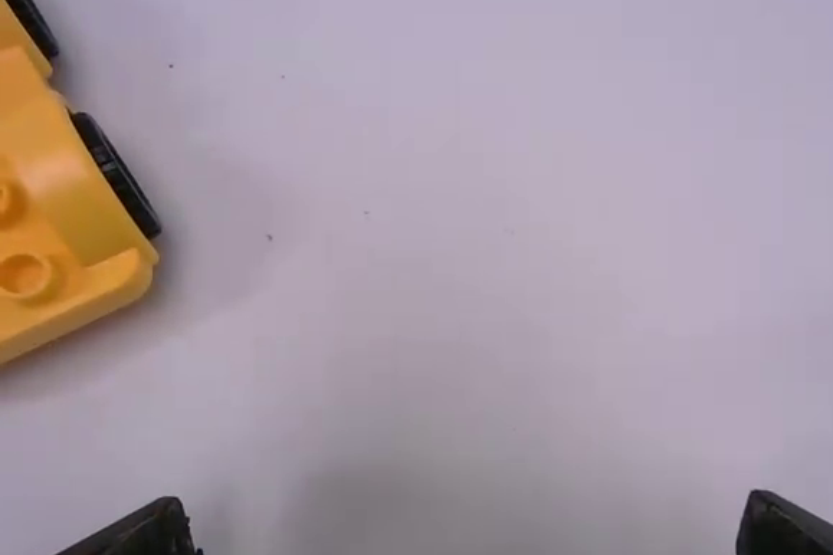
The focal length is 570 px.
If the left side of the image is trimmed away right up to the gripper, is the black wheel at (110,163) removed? yes
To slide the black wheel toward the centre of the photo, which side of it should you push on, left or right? left
